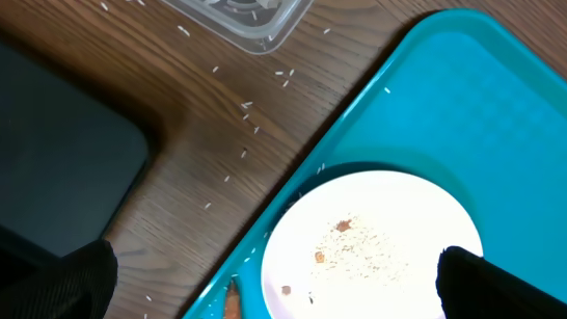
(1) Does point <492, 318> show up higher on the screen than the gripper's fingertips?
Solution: No
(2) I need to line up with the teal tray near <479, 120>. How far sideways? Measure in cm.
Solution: 16.7 centimeters to the right
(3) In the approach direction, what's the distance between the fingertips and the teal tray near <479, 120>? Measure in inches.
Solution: Approximately 7.3 inches
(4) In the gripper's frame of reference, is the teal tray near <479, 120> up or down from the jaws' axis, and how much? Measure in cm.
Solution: 3.5 centimeters down
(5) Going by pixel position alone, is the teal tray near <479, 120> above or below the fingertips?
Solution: Above
